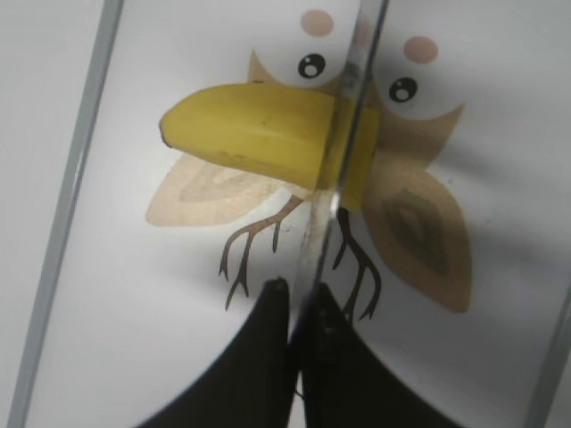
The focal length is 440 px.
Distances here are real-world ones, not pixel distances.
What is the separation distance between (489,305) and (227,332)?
109mm

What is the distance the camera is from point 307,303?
0.10 meters

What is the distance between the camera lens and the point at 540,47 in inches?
6.82

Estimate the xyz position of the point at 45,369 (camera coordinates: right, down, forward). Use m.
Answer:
(-0.105, 0.075, 0.193)

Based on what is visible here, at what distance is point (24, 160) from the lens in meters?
0.19

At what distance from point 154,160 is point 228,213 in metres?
0.04

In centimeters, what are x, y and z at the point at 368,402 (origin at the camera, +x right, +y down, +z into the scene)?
(1.3, 3.1, 6.7)

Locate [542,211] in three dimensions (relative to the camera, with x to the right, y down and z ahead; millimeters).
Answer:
(103, 5, 177)

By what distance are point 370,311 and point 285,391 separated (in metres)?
0.10

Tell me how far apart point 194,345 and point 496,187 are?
0.461 ft

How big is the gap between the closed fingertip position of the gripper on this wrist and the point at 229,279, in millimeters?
70

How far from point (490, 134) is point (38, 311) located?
20.3cm

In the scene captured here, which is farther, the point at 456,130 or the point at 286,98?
the point at 456,130

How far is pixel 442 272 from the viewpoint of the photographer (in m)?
0.18

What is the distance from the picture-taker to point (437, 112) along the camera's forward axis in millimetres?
176

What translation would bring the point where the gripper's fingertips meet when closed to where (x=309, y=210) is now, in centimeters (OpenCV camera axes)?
(0.7, -2.7, 6.1)

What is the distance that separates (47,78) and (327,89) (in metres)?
0.12

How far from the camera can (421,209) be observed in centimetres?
17.9

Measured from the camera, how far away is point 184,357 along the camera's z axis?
0.620ft

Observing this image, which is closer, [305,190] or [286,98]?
[286,98]

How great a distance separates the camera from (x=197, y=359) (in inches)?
7.43

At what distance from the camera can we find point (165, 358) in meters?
0.19

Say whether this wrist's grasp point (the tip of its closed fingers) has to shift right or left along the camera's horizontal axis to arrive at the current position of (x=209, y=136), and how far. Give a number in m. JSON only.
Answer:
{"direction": "left", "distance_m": 0.030}

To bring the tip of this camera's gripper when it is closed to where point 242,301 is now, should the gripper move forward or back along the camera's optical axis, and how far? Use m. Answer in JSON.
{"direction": "forward", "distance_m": 0.065}

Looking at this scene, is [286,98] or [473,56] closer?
[286,98]
